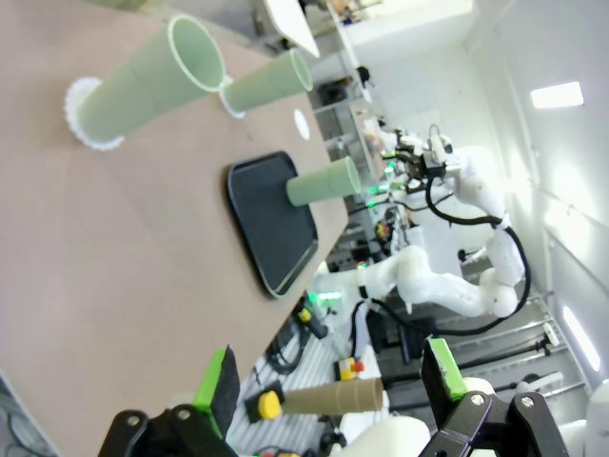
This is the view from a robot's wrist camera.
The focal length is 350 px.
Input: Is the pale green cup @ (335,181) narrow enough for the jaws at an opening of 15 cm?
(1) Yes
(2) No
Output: 1
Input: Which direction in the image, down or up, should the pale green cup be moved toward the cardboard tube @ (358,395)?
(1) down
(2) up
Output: 1
